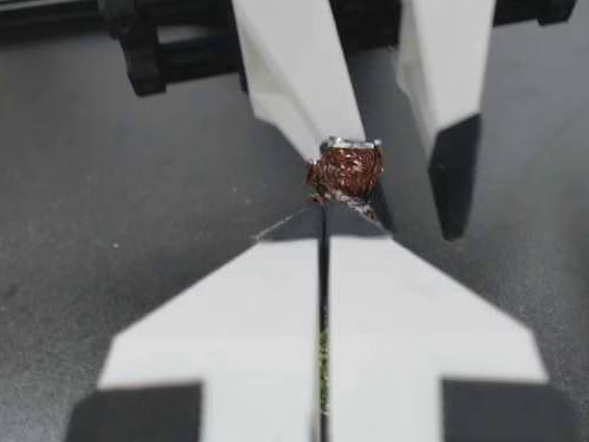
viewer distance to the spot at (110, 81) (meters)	0.532
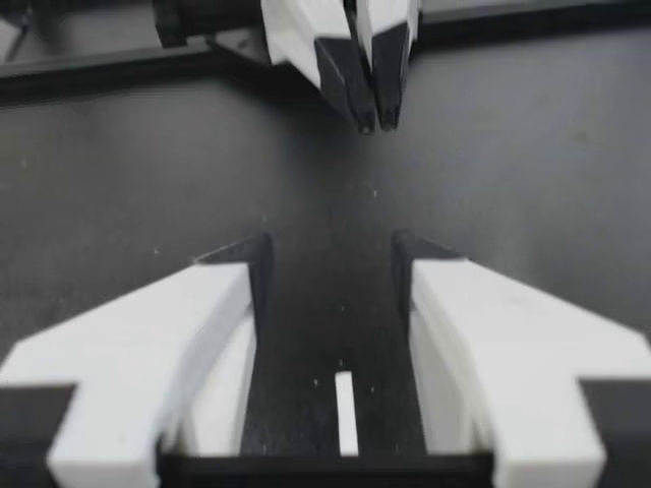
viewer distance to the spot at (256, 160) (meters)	0.511
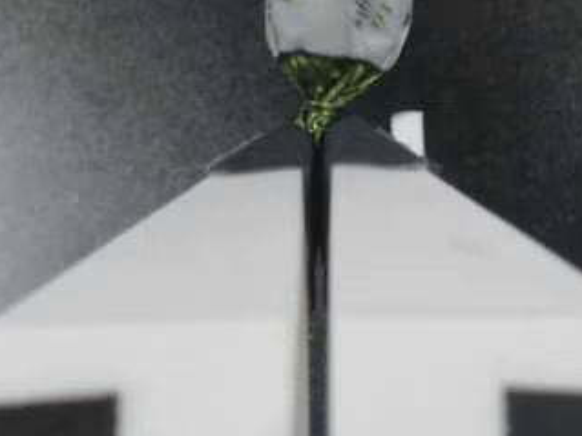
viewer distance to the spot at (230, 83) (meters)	0.364
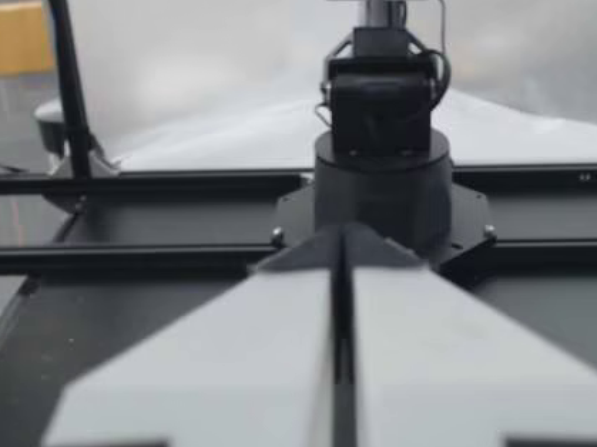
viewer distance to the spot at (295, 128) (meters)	1.089
